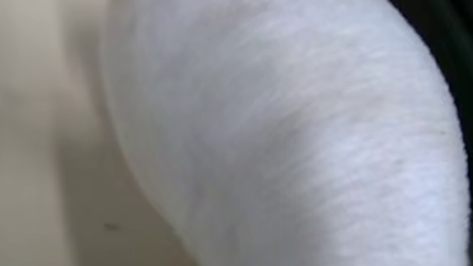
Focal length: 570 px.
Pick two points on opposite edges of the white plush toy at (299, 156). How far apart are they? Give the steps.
True size ≈ 3.7 cm
Edges: (168, 221), (444, 85)
Size in the image = sqrt((444 - 168)^2 + (221 - 85)^2) = 308 px
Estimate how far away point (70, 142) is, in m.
0.115
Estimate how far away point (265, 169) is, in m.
0.059
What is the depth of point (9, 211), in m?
0.106
